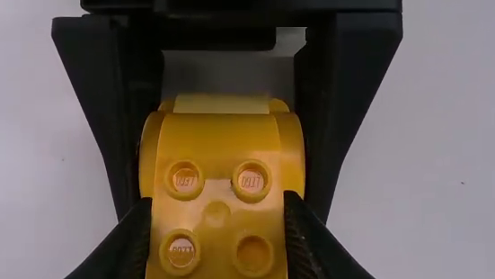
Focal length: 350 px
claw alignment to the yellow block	0.0 cm right, then 1.5 cm up
